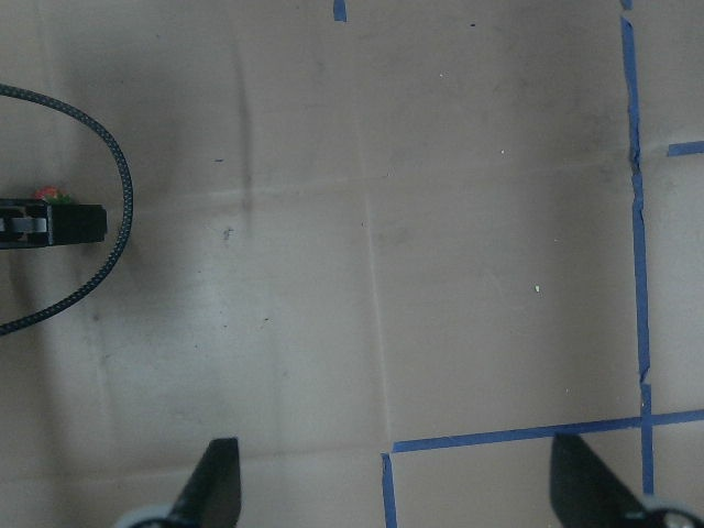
1. At what distance from the camera does point [133, 240] appear?
About 0.441 m from the camera.
2. Taking 1 m as the threshold, is point [536, 383] beyond it from the camera? Write 1 for yes and 0 for no.
0
3. What depth does the camera see point [184, 318] at?
Somewhere near 0.448 m.
4. how far away is point [679, 343] from the camera in this shot
Estimated at 0.452 m.
5. In this image, which is closer: point [560, 444] or point [94, 157]?
Should be point [560, 444].
